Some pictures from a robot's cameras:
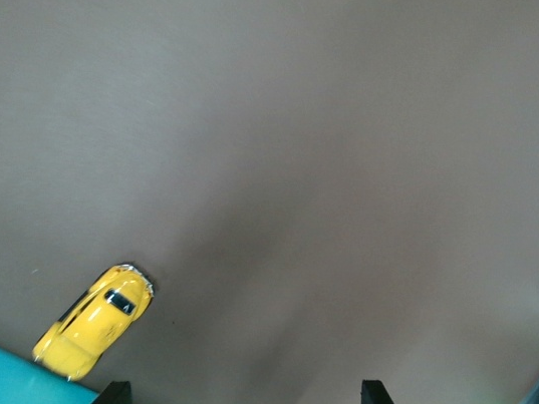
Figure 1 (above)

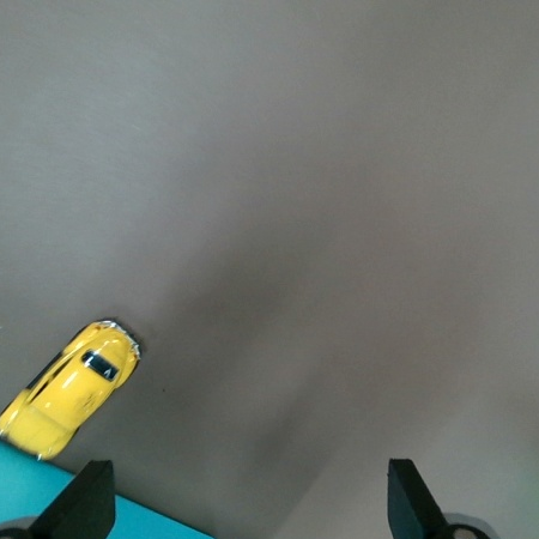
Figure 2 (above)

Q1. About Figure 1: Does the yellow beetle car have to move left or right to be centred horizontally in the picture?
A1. right

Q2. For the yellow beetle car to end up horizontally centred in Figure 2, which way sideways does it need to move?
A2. right

